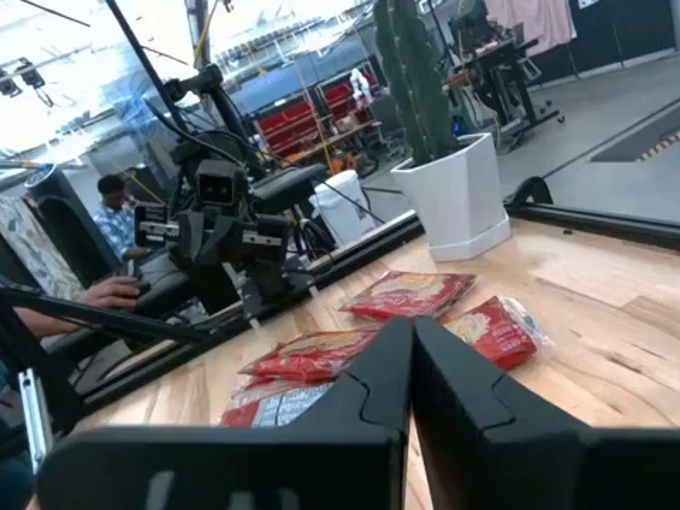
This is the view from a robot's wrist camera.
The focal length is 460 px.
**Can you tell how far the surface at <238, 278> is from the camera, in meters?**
0.787 meters

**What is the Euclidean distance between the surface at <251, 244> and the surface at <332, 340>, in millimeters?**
199 millimeters

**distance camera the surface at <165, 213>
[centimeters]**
59.4 centimeters

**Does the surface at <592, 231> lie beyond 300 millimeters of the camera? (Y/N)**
Y

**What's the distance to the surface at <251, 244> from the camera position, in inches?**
24.6 inches

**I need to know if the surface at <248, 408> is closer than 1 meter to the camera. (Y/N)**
Y

